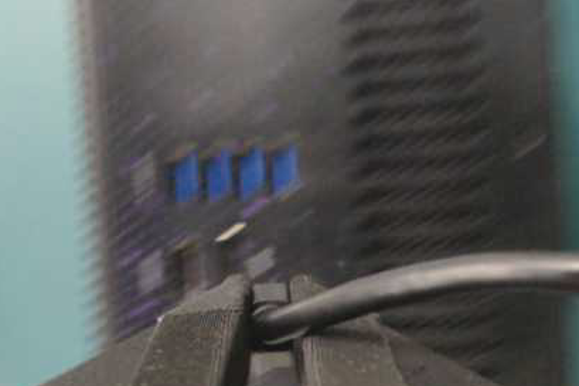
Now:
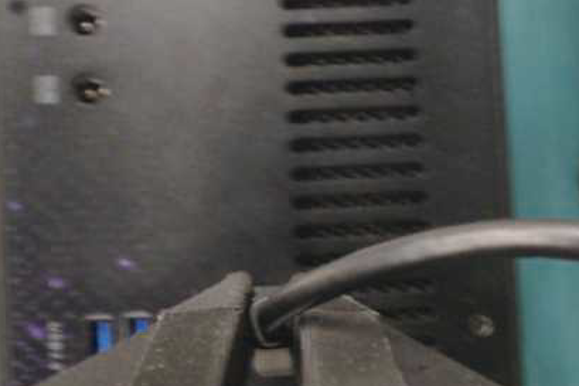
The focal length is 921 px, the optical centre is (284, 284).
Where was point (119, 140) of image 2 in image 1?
[184, 3]
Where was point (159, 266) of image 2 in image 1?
[221, 110]
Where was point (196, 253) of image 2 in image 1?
[253, 98]
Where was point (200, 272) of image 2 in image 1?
[257, 113]
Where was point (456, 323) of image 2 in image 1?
[489, 149]
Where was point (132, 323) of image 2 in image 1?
[200, 161]
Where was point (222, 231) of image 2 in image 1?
[275, 77]
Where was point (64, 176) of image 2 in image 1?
[139, 37]
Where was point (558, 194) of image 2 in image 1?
out of view
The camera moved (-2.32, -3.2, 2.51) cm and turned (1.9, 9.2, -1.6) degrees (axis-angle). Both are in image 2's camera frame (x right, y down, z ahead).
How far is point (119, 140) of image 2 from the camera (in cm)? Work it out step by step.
Same point in image 1: (184, 3)
Lens distortion: small
Corrected for the turn = (184, 3) rotated by (-1.9, -9.2, 1.6) degrees = (40, 23)
Disparity in y = 23 - 140 = -117 px
Pixels from centre = 23 - 284 = -261 px
Depth = (focal length * move down - pixels from centre * move ahead) / disparity = (921 * (-3.2) - (-261) * 2.51) / (-117) = (-2947.2 - (-655.11)) / (-117) = -2292.09 / (-117) = 19.6 cm
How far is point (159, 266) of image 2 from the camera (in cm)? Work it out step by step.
Same point in image 1: (221, 110)
Lens distortion: small
Corrected for the turn = (221, 110) rotated by (-1.9, -9.2, 1.6) degrees = (75, 134)
Disparity in y = 134 - 266 = -132 px
Pixels from centre = 134 - 284 = -150 px
Depth = (focal length * move down - pixels from centre * move ahead) / disparity = (921 * (-3.2) - (-150) * 2.51) / (-132) = (-2947.2 - (-376.5)) / (-132) = -2570.7 / (-132) = 19.5 cm
